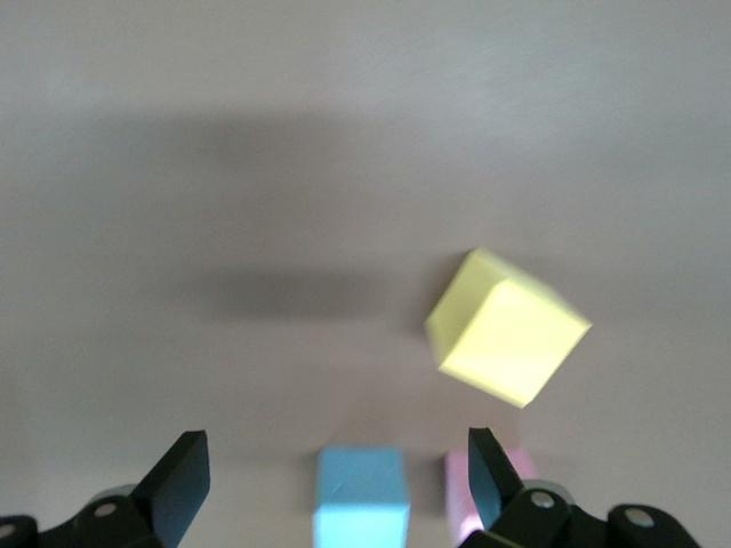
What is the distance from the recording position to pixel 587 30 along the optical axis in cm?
24.7

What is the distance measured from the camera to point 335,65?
9.95 inches

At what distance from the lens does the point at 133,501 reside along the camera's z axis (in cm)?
10.7

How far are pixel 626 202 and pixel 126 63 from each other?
315 mm

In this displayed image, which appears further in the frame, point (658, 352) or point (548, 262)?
point (658, 352)

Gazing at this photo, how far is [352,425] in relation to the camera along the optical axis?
1.108 ft

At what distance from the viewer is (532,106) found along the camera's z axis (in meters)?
0.26

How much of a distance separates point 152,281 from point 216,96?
0.424ft

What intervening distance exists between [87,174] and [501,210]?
0.859ft

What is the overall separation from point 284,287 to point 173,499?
0.612 ft

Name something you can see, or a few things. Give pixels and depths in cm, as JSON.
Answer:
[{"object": "yellow block", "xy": [505, 329], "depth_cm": 25.2}]

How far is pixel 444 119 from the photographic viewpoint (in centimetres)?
26.3

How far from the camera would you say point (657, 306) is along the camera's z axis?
12.07 inches

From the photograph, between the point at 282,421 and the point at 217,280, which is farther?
the point at 282,421

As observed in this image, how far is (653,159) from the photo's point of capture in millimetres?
272

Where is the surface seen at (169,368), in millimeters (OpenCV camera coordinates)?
(-145, 67, 320)

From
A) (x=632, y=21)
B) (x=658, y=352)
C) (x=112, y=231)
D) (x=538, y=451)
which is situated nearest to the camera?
(x=632, y=21)

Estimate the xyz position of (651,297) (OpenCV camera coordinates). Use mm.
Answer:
(197, 15, 304)
